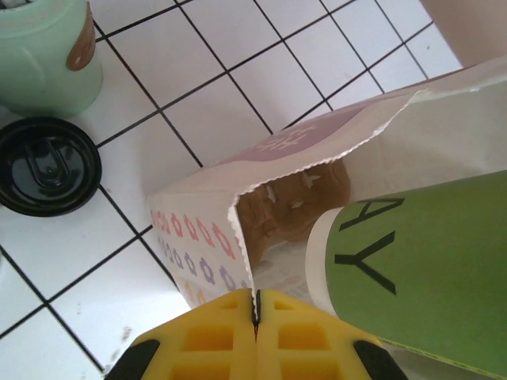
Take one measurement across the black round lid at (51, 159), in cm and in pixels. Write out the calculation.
Physical span: about 9.0 cm
Edges: (51, 118), (51, 216)
Span in pixels = 216 - 118 = 98 px
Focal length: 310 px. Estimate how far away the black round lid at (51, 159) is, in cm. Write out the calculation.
Distance = focal length * physical span / span in pixels = 310 * 9.0 / 98 = 28.5 cm
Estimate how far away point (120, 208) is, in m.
0.323
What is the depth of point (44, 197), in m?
0.283
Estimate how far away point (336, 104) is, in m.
0.438
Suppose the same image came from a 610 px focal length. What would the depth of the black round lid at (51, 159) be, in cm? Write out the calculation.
Distance = focal length * physical span / span in pixels = 610 * 9.0 / 98 = 56.0 cm
